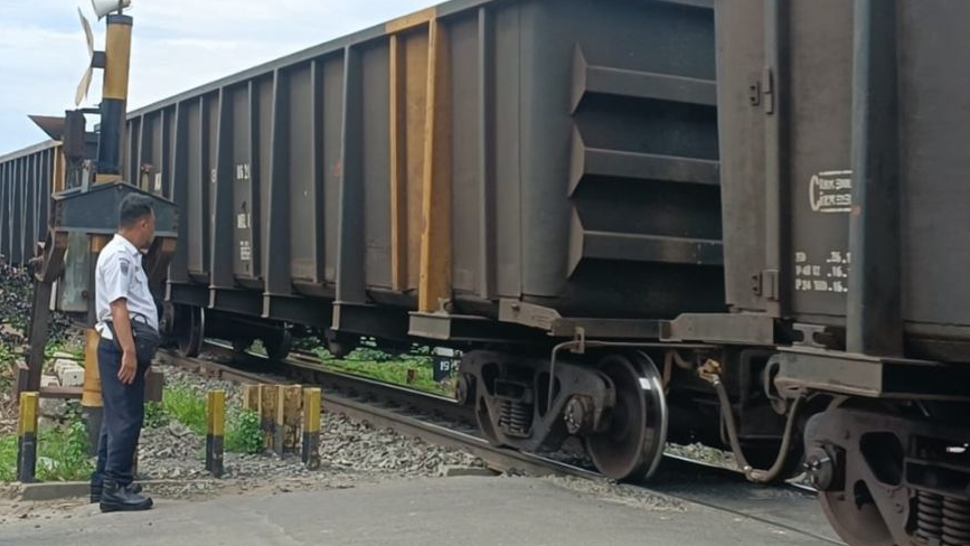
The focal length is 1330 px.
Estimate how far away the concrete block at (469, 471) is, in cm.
845.3
